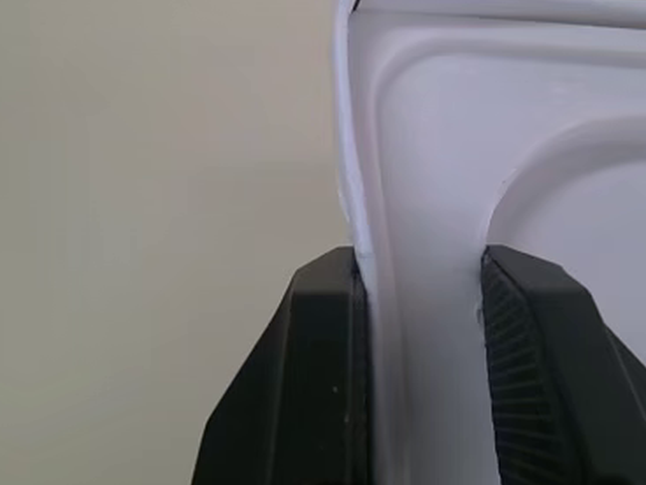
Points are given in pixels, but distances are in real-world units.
The straight-line distance between the point at [492, 308] and the point at [437, 470] is 0.022 metres.
From where the picture was taken, the point at [413, 222] is about 0.099 metres away.
The point at [560, 236] has a depth from the camera of 0.108 metres.
In camera coordinates, the point at [437, 470] has a depth of 0.087 metres.
In this image, the depth of the point at [629, 166] is roughly 0.113 metres.
From the camera's viewpoint, the farther of the point at [492, 308] and the point at [499, 178] is the point at [499, 178].
The depth of the point at [546, 85] is 0.108 metres.
